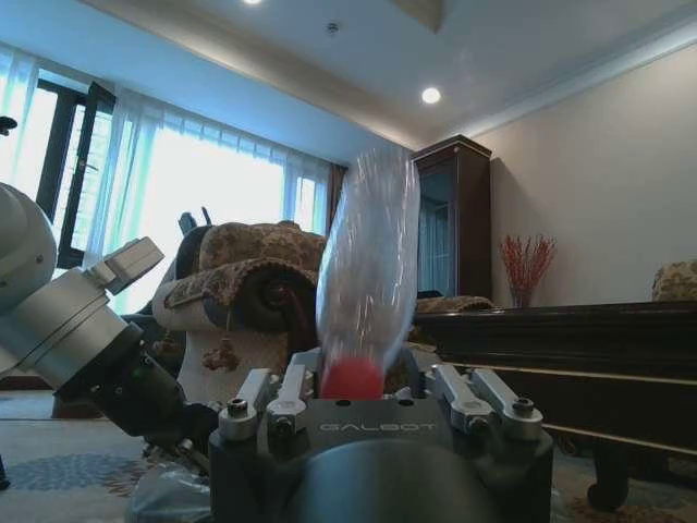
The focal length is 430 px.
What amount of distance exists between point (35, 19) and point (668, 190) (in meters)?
4.03

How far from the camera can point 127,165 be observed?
343.2 cm

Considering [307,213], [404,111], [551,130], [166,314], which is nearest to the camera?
[166,314]

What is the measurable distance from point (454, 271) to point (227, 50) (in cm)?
226.9

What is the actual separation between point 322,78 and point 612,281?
8.427 feet

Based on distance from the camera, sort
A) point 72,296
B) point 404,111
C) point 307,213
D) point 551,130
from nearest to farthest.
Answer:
point 72,296
point 551,130
point 404,111
point 307,213

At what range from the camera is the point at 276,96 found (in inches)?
130.74

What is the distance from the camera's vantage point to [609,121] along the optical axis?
2.82m

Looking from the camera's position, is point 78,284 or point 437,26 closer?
point 78,284

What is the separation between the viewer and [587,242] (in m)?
2.80

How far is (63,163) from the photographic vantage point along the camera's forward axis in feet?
10.79

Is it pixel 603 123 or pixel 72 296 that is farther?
pixel 603 123

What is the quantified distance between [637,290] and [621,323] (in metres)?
2.31

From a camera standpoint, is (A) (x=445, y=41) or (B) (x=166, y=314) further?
(A) (x=445, y=41)

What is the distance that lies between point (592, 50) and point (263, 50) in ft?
7.70

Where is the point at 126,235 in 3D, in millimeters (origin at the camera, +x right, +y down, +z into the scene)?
(-1702, -228, 3325)

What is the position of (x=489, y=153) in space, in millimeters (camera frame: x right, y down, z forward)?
(1204, -926, 3518)

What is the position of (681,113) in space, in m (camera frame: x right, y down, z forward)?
(1.998, -0.897, 2.505)

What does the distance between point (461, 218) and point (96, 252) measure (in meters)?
2.78

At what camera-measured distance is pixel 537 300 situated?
2973 mm

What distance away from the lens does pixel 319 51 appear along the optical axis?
3.12m

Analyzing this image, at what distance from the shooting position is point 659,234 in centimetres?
248.1

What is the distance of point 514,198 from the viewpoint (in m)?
3.30
